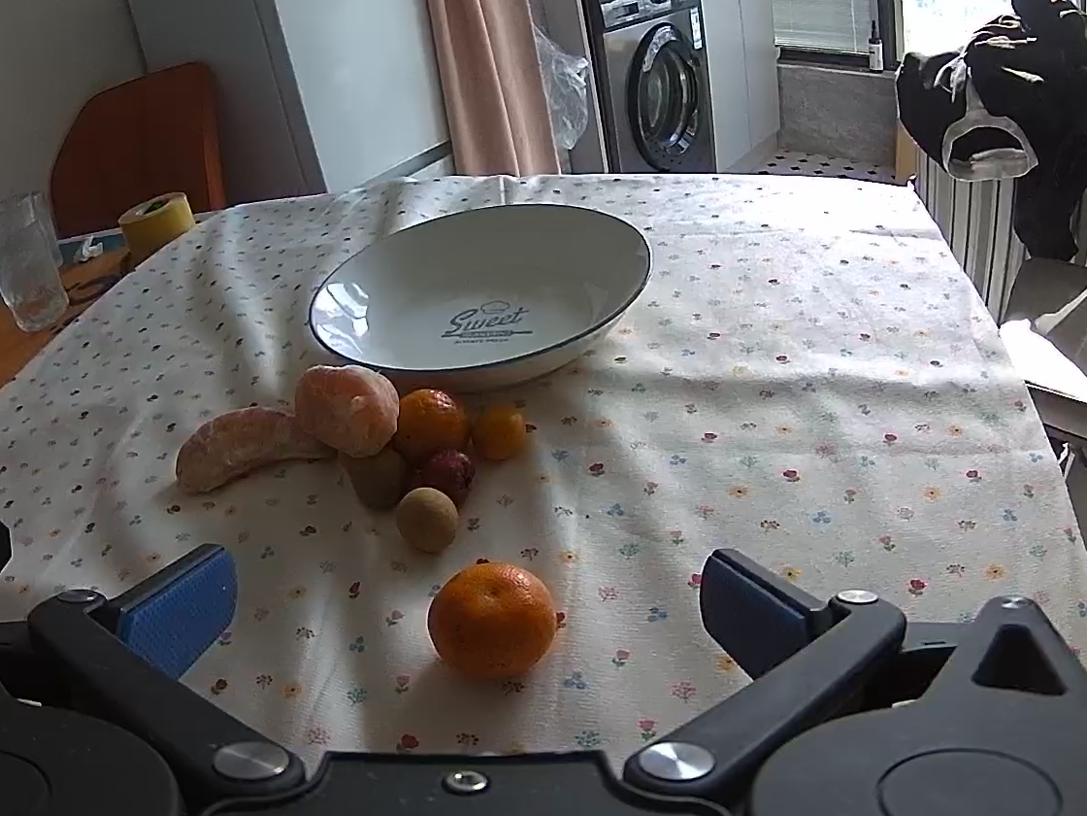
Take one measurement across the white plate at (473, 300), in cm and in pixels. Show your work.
Actual size ≈ 19.7 cm
Edges: (313, 333), (649, 266)
Apparent size = √((649 - 313)² + (333 - 266)²) = 343 px
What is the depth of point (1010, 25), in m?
0.849
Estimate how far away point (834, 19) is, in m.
2.340
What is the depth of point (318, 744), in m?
0.229
